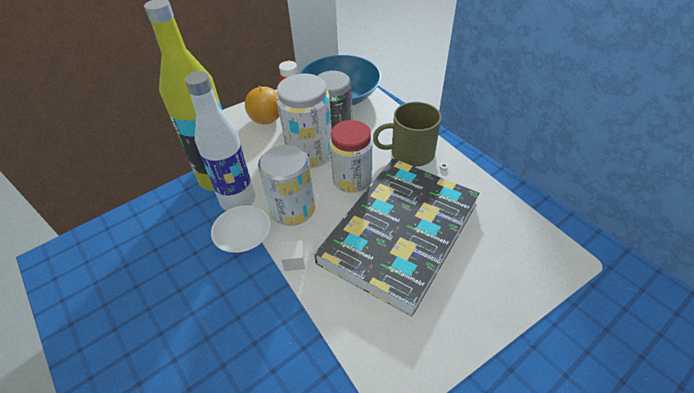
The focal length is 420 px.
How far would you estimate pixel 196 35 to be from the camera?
3.220 feet

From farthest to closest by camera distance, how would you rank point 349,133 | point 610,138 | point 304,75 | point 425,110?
1. point 610,138
2. point 425,110
3. point 304,75
4. point 349,133

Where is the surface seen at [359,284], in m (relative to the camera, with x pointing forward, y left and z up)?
(0.580, -0.018, -0.122)

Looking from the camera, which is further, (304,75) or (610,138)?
(610,138)

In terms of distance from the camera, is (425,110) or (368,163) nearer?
(368,163)

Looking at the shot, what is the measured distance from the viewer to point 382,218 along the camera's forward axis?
63.0cm

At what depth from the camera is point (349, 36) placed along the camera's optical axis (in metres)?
2.398

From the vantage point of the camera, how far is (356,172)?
0.662m

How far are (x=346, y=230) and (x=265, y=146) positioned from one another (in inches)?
10.82

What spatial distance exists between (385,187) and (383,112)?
0.236m

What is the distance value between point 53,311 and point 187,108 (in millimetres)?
336

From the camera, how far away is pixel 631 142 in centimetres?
80.2

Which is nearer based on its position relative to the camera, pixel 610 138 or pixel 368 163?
pixel 368 163

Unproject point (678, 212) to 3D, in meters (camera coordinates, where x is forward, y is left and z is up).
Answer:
(0.795, -0.631, -0.030)

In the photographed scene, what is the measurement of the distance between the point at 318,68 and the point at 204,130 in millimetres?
409

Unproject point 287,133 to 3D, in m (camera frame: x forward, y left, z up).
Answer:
(0.695, 0.099, 0.104)

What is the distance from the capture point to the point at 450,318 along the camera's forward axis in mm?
549

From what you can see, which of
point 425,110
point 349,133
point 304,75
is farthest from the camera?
point 425,110

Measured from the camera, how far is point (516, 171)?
42.10 inches

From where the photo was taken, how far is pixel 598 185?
2.961 feet

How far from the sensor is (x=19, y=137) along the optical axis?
0.870 meters

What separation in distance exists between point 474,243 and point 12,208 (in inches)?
68.71

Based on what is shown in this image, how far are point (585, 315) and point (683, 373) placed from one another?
11.5 cm
